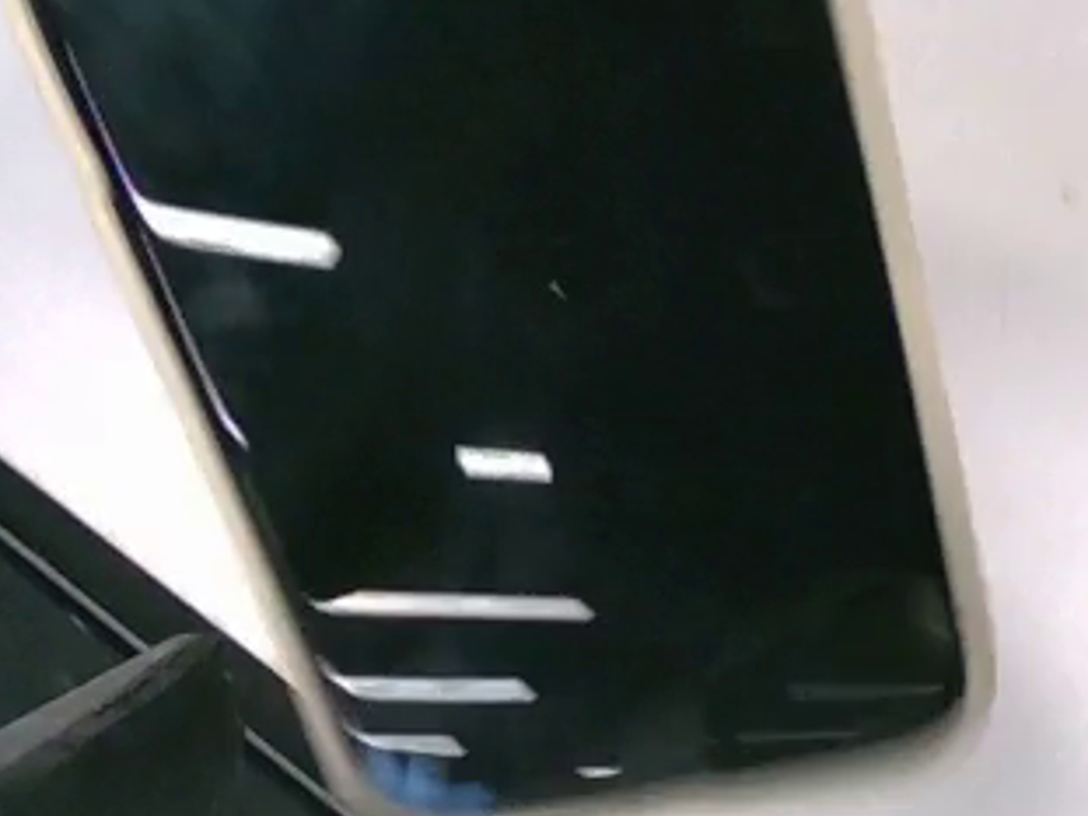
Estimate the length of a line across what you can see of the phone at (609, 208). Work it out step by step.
True size ≈ 6.9 cm
Edge pixels: (140, 323), (888, 140)
Size in the image = √((888 − 140)² + (323 − 140)²) = 770 px
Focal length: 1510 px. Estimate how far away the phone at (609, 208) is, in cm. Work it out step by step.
Depth = focal length × true size ÷ size in the image = 1510 × 6.9 ÷ 770 = 13.5 cm
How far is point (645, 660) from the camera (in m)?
0.14
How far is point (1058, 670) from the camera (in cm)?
28.2
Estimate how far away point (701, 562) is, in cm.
14.1
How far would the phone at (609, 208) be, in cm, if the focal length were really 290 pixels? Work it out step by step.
Depth = focal length × true size ÷ size in the image = 290 × 6.9 ÷ 770 = 2.6 cm
